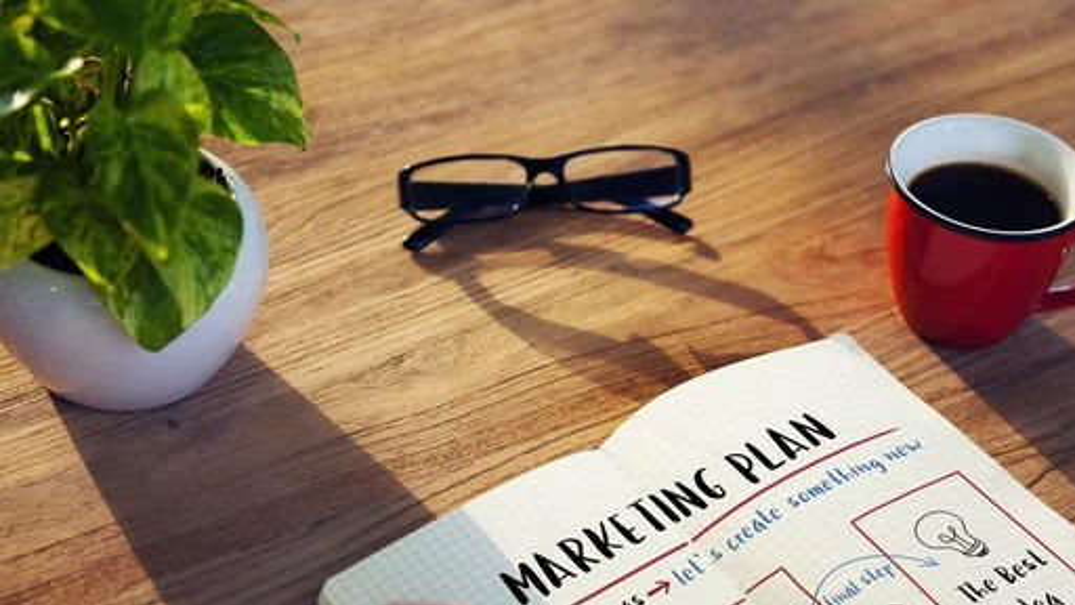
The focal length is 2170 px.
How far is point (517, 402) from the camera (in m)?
0.904
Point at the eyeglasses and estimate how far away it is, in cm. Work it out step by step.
Location: (519, 188)
Edge pixels: (399, 196), (689, 177)
Size in pixels = √((689 - 399)² + (196 - 177)²) = 291 px
Actual size ≈ 13.3 cm
Distance from the camera = focal length · actual size / size in pixels = 2170 · 13.3 / 291 = 99.2 cm
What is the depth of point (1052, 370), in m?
0.933
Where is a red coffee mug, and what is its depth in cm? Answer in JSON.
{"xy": [981, 257], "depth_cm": 89.2}
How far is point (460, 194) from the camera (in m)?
0.983
